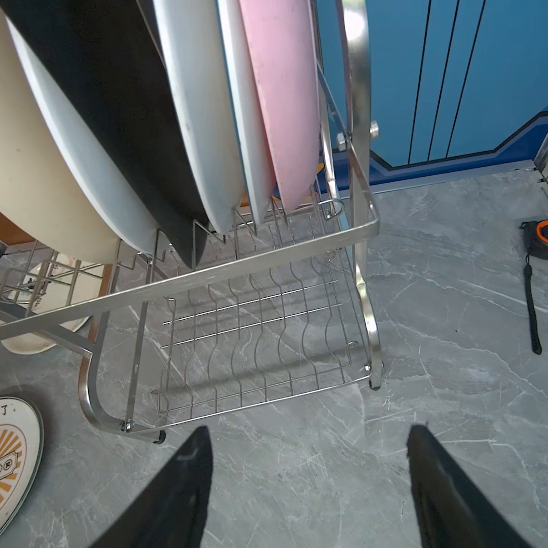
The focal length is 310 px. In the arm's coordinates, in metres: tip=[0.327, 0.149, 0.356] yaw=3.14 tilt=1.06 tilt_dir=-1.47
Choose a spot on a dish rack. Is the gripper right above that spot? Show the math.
Dish rack: pixel (257, 329)
Spot straight below the gripper: (356, 470)
Offset right in the picture ≈ -0.141 m
Offset up in the picture ≈ 0.181 m
Picture right, in the arm's axes = (cos(yaw), sin(yaw)) = (cos(3.14), sin(3.14)) = (-1.000, 0.002)
Picture up, in the arm's axes = (-sin(yaw), cos(yaw)) = (-0.002, -1.000)
Move = offset right * picture right + offset up * picture up = -0.141 * (-1.000, 0.002) + 0.181 * (-0.002, -1.000) = (0.141, -0.181) m
Goal = tip + move = (0.327, 0.149) + (0.141, -0.181) = (0.468, -0.032) m
Distance to move = sqrt(0.141^2 + (-0.181)^2) = 0.229 m
Lined up (within 0.02 m)? 0.229 >= 0.02, so no
